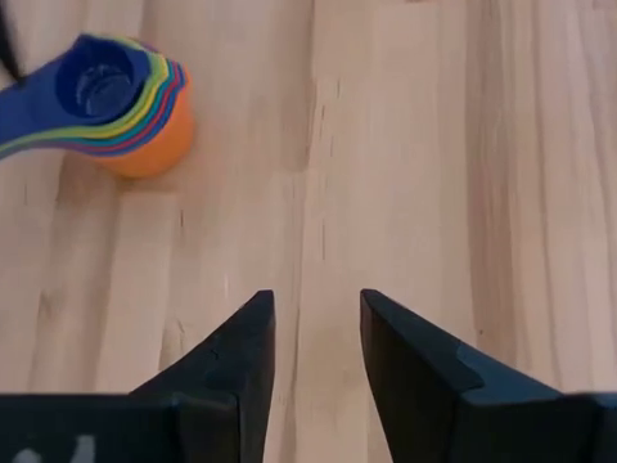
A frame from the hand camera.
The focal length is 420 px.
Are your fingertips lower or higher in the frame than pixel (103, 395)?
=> higher
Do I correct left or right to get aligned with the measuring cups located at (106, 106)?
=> left
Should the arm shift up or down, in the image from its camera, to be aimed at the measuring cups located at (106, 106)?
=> up
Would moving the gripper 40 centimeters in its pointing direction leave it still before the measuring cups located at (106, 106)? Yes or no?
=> no
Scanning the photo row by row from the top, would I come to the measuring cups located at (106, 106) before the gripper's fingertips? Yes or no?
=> yes
